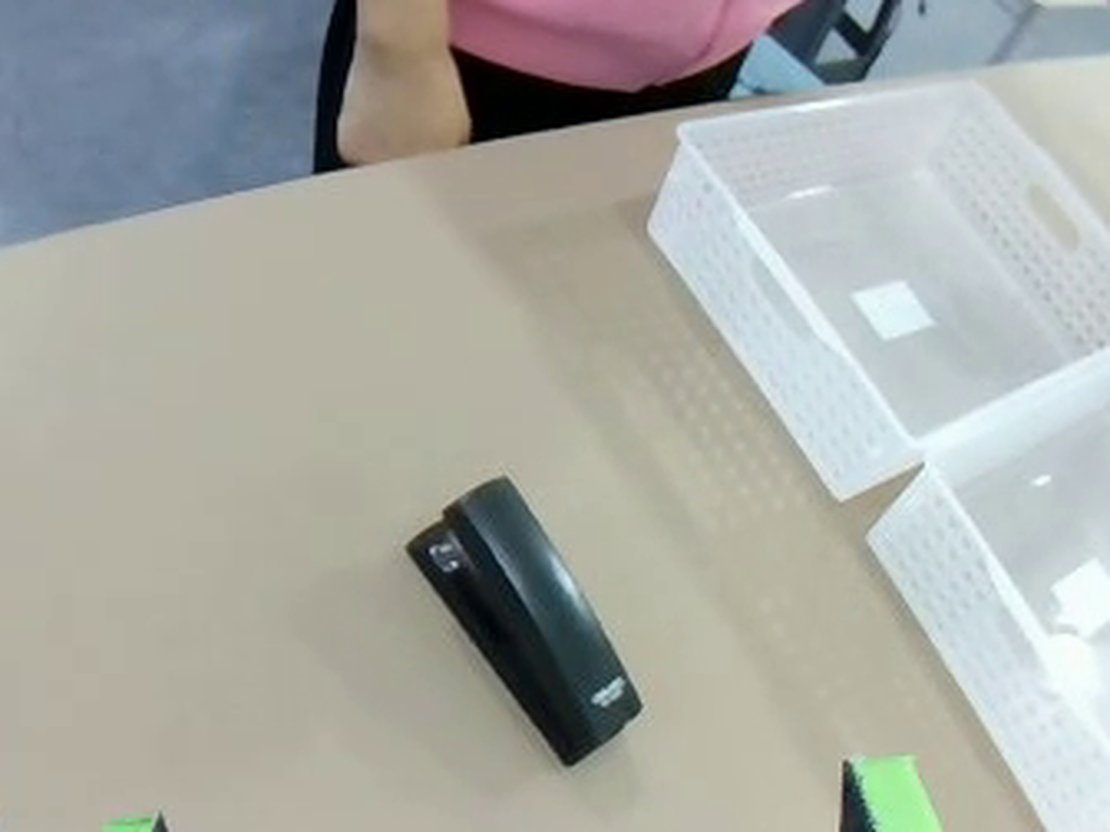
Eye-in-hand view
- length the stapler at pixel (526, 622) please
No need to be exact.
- 114 mm
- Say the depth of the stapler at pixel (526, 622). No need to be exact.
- 466 mm
